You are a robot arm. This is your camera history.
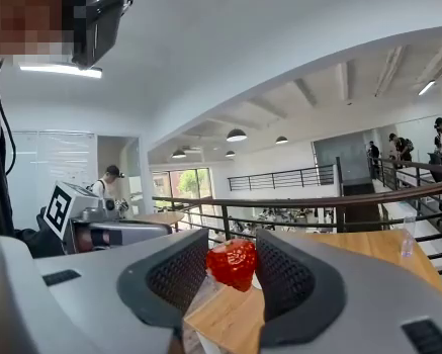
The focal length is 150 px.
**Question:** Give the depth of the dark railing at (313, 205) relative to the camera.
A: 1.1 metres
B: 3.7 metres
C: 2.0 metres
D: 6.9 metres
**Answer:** A

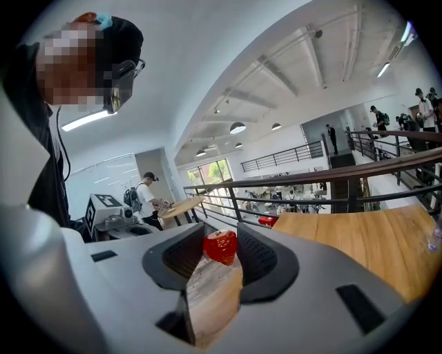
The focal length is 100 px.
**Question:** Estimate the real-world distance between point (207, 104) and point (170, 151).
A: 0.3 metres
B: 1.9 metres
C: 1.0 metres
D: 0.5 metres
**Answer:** B

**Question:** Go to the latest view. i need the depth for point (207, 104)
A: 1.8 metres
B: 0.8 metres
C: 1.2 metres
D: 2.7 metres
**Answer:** C

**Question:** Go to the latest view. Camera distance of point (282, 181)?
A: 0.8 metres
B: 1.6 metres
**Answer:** A

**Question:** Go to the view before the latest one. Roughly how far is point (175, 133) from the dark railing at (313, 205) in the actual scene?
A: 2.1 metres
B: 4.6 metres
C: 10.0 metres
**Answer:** A

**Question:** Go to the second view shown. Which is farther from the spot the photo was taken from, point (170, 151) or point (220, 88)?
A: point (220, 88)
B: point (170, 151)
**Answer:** B

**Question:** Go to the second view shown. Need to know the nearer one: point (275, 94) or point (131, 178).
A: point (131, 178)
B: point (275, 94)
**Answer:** A

